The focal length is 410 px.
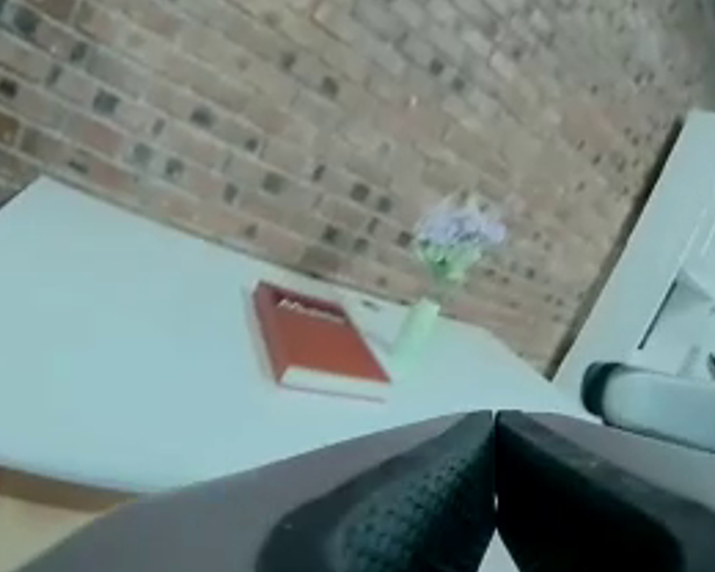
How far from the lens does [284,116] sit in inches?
36.06

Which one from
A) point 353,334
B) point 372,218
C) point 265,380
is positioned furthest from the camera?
point 372,218

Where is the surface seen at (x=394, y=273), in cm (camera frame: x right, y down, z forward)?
(10.6, -3.5, 122.4)

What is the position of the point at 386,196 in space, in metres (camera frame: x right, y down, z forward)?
(0.071, -0.237, 1.101)

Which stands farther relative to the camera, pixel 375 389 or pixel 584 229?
pixel 584 229

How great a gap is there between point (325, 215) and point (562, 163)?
86.2cm

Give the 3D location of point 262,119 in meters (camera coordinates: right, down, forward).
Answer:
(-0.223, -0.359, 0.901)

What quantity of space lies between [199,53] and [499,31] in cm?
78.3

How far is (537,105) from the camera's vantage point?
1142 mm

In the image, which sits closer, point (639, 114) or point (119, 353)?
point (119, 353)

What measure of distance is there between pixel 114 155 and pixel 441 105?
78.7 centimetres

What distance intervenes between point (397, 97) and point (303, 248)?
17.74 inches

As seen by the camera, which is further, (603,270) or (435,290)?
(603,270)

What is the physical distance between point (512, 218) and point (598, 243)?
56.8 cm

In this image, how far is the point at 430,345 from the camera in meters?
1.056

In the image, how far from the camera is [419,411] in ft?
2.402

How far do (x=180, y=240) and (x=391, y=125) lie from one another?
566 millimetres

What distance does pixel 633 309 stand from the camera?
4.804 ft

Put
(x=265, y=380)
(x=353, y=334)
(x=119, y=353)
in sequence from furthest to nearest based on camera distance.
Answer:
(x=353, y=334) → (x=265, y=380) → (x=119, y=353)

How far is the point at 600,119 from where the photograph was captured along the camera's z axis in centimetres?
126.8

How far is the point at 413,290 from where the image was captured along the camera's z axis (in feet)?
4.198

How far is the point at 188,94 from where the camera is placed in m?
0.827

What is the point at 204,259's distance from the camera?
2.941 ft
